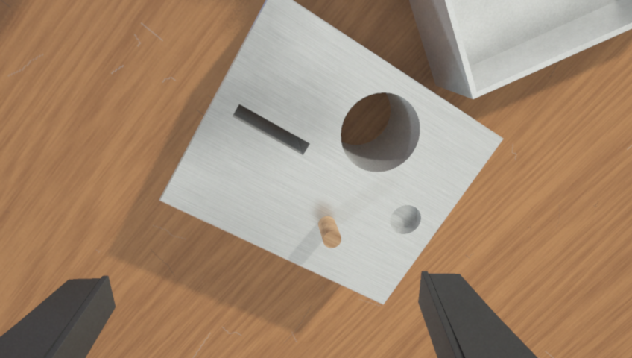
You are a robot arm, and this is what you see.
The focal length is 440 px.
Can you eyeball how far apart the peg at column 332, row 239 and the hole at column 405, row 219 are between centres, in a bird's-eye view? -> 3.2 centimeters.
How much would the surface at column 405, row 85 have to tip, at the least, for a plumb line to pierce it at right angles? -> 0 deg.
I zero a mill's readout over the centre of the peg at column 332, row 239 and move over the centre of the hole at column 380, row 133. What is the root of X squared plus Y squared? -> 4.1 centimeters.
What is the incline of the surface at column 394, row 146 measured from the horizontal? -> 90 deg.
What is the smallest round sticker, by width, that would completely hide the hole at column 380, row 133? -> 3.0 centimeters.
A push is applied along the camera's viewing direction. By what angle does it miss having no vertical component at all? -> 69 deg.
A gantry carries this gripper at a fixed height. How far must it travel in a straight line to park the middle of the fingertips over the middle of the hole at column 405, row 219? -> 6.0 centimeters.
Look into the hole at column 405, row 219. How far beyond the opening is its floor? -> 0.6 centimeters.
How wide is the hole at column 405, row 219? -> 1.3 centimeters.
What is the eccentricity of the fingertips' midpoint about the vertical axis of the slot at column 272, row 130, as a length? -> 2.0 centimeters.
